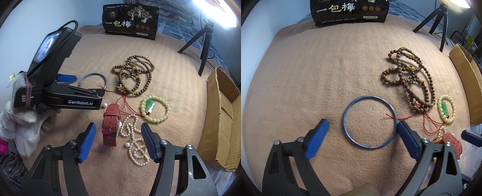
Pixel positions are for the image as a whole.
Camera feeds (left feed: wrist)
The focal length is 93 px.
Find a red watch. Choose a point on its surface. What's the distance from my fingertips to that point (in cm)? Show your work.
Where the fingertips would meet: at (119, 125), depth ≈ 12.9 cm
Red watch: at (111, 124), depth ≈ 11.2 cm
Forward = object depth − fingertip depth = 11.2 − 12.9 = -1.7 cm
Right of the fingertips ≈ -1.0 cm
Down from the fingertips ≈ -0.6 cm
Straight-line distance = √(forward² + right² + down²) = √((-1.7)² + (-1.0)² + (-0.6)²) = 2.1 cm
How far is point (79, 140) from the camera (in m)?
0.078
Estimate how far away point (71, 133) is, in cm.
16.1
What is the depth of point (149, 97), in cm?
18.0
